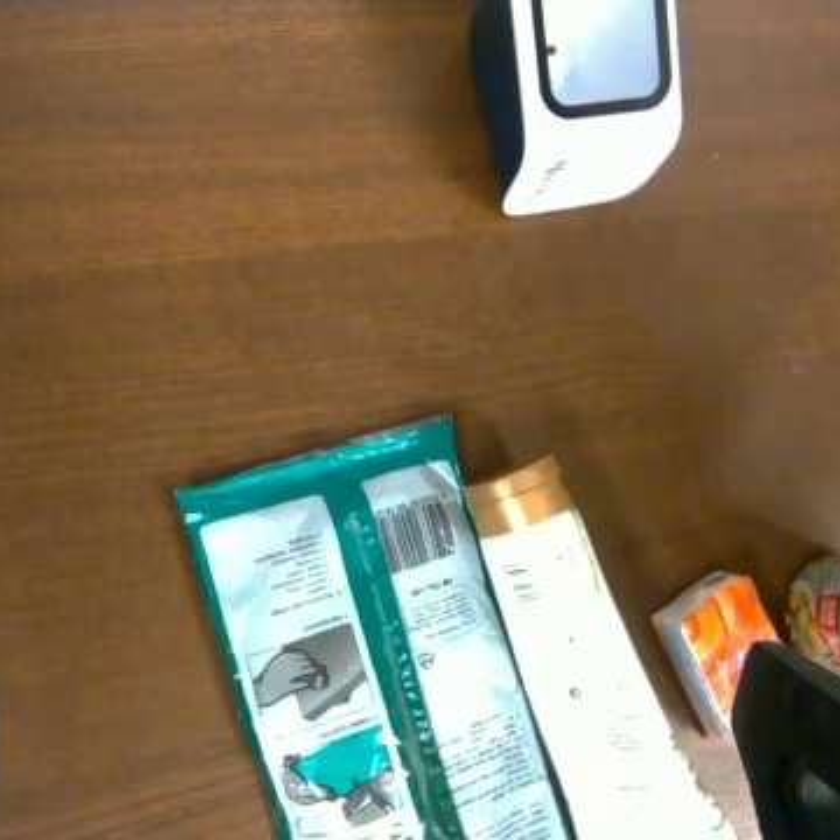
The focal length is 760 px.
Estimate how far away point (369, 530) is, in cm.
36.9
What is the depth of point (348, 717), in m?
0.350
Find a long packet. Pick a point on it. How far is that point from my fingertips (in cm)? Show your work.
Where the fingertips would meet: at (360, 689), depth ≈ 9.5 cm
Long packet: at (334, 547), depth ≈ 36.4 cm
Ahead = object depth - fingertip depth = 36.4 - 9.5 = 26.9 cm
Right of the fingertips ≈ -1.5 cm
Down from the fingertips ≈ 2.6 cm
Total distance = √(ahead² + right² + down²) = √(26.9² + (-1.5)² + 2.6²) = 27.1 cm
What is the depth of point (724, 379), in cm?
44.1
